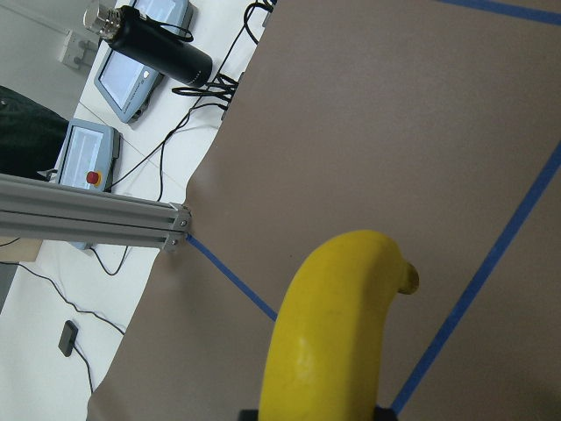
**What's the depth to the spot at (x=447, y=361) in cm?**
36.3

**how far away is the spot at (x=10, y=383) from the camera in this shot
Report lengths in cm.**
114.4

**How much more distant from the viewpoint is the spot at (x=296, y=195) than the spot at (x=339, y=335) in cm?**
34.9

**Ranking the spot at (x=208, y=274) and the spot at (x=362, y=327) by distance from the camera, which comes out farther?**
spot at (x=208, y=274)

